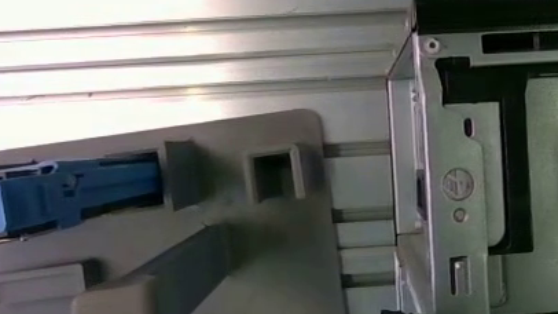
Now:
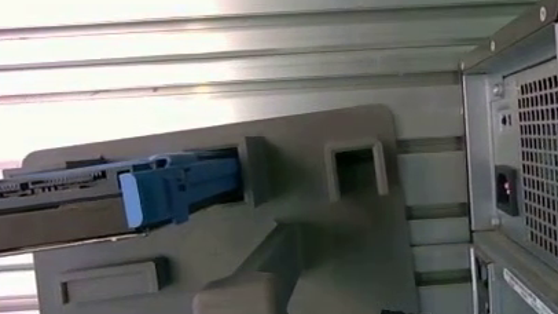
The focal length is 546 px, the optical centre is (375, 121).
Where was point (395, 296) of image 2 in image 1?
[321, 298]
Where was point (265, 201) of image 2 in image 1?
[191, 204]
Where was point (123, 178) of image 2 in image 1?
out of view
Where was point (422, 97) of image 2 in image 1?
[350, 101]
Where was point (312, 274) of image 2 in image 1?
[240, 275]
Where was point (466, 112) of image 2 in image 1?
[391, 116]
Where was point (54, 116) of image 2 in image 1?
out of view
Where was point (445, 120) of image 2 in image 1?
[373, 124]
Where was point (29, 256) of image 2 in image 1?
out of view
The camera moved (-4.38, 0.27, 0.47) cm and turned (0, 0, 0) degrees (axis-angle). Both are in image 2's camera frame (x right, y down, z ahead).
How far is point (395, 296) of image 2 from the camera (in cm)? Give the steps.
Same point in image 1: (321, 298)
Lens distortion: small
With the camera's turn undone = (321, 298) rotated by (0, 0, 0) degrees = (321, 298)
Shift in x = 321 - 395 = -74 px
Pixels from centre = 321 - 375 = -54 px
Depth = (focal length · move right - pixels from centre · move ahead) / shift = (546 · (-4.38) - (-54) · 0.47) / (-74) = (-2391.48 - (-25.38)) / (-74) = -2366.1 / (-74) = 32.0 cm
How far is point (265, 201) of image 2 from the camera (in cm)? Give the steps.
Same point in image 1: (191, 204)
Lens distortion: small
With the camera's turn undone = (191, 204) rotated by (0, 0, 0) degrees = (191, 204)
Shift in x = 191 - 265 = -74 px
Pixels from centre = 191 - 375 = -184 px
Depth = (focal length · move right - pixels from centre · move ahead) / shift = (546 · (-4.38) - (-184) · 0.47) / (-74) = (-2391.48 - (-86.48)) / (-74) = -2305 / (-74) = 31.1 cm
